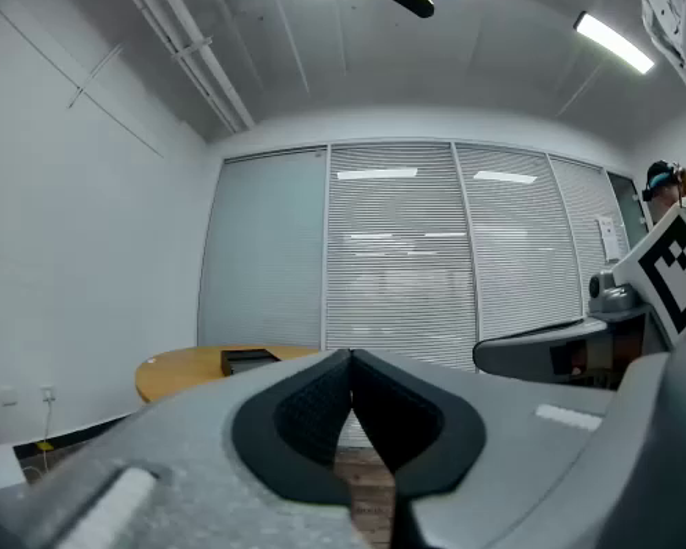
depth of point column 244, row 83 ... 177 cm
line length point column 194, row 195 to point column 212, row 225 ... 43 cm
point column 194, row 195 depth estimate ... 172 cm
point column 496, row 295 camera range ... 137 cm
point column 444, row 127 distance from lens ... 157 cm
